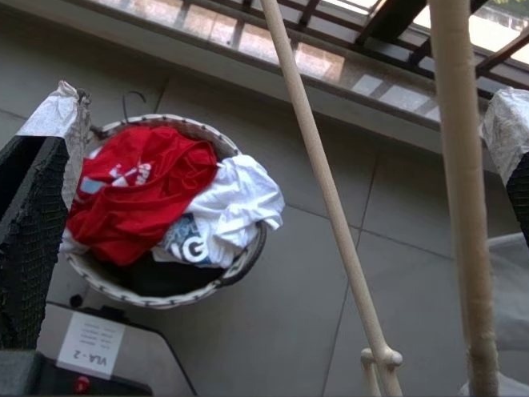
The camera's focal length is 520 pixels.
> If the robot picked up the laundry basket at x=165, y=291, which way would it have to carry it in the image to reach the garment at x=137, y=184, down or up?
up
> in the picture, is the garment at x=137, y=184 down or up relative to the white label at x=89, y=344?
up
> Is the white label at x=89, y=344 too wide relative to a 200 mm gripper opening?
no
